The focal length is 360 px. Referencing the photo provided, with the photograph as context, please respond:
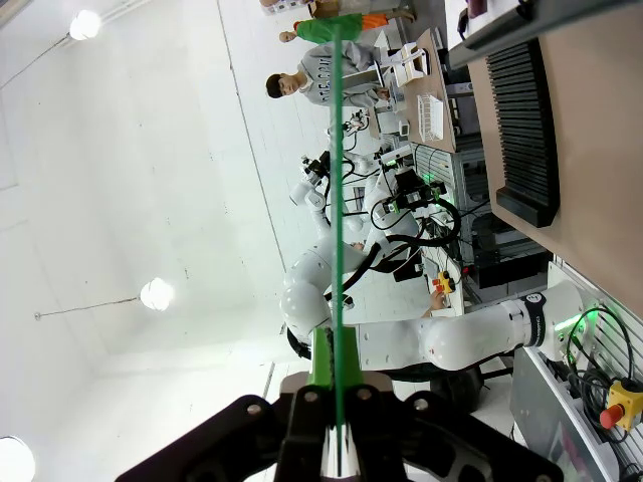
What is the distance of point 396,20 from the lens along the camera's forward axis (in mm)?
4049

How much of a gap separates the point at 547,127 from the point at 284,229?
5.047 metres

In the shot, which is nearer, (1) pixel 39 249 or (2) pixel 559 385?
(2) pixel 559 385

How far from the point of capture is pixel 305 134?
4893 mm

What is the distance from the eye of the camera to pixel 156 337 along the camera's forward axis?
5.321 metres

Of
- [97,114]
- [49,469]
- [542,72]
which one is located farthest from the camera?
[97,114]

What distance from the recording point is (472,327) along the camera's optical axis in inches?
27.85

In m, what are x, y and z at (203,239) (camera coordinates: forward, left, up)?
(5.464, 1.879, 0.138)

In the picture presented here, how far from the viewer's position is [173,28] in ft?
13.773

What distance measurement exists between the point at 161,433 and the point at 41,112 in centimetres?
484.6

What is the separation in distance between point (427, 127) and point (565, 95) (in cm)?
144.8

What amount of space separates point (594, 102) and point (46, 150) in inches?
237.28

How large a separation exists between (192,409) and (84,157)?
13.899 feet

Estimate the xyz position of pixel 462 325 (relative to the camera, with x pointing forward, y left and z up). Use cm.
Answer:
(71.3, -29.4, -16.4)

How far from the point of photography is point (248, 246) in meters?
5.523

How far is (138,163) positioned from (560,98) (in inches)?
221.74

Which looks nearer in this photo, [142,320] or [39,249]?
[39,249]

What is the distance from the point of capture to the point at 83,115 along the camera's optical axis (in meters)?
4.591

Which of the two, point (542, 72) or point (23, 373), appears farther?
point (23, 373)

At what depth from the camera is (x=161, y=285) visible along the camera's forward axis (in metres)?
3.486

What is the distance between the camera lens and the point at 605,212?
15.22 inches

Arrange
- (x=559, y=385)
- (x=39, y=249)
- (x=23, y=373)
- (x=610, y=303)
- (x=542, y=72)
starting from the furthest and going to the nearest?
1. (x=39, y=249)
2. (x=23, y=373)
3. (x=559, y=385)
4. (x=610, y=303)
5. (x=542, y=72)

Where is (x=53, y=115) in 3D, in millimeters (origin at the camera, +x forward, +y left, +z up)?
(4262, 4224, 2075)
